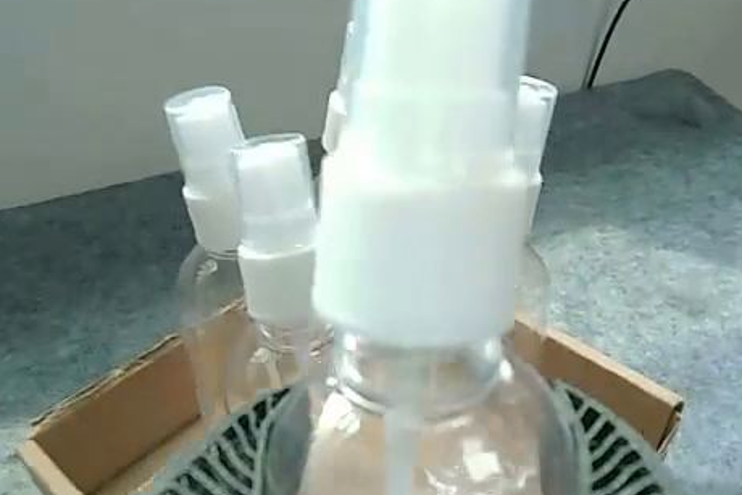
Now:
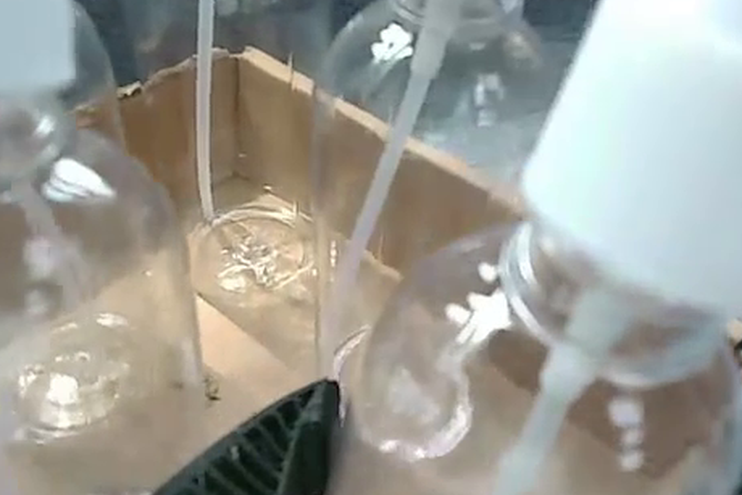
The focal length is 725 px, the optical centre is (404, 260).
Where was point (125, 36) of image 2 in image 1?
hidden
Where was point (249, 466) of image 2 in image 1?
on the gripper
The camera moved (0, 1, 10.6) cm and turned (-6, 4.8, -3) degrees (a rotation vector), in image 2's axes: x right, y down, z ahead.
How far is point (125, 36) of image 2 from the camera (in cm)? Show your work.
Same point in image 1: hidden, so can't triangulate
Depth by eye ≈ 28.5 cm
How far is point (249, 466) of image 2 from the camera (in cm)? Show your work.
Same point in image 1: it moves with the camera, so can't triangulate
Depth by eye ≈ 9.9 cm
